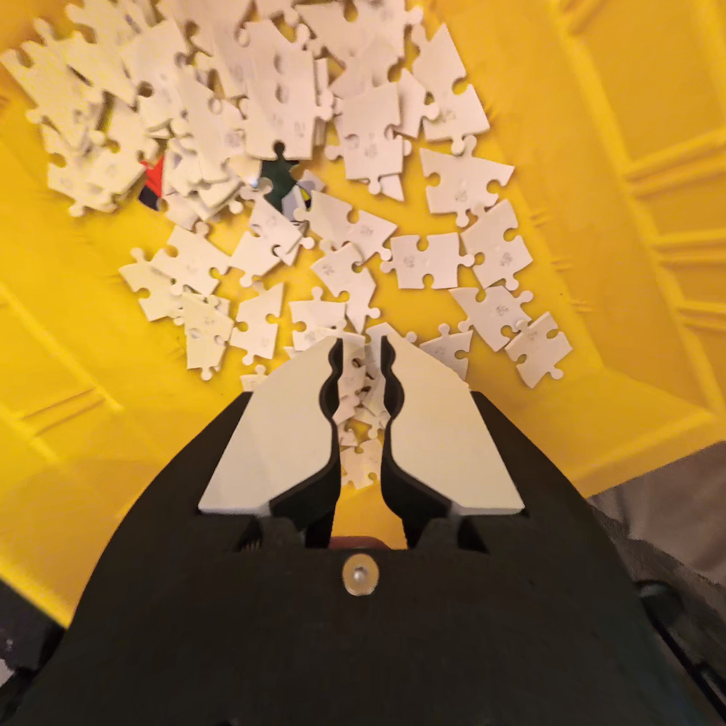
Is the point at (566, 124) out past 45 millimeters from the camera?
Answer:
yes
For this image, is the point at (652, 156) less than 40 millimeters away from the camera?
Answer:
no
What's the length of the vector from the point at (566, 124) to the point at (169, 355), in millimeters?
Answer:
~191 millimeters
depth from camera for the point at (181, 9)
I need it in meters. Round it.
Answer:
Estimated at 0.12 meters.
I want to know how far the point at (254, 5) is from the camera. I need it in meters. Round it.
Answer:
The camera is 0.12 meters from the point at (254, 5).
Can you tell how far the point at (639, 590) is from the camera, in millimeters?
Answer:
The point at (639, 590) sits about 1099 millimeters away.
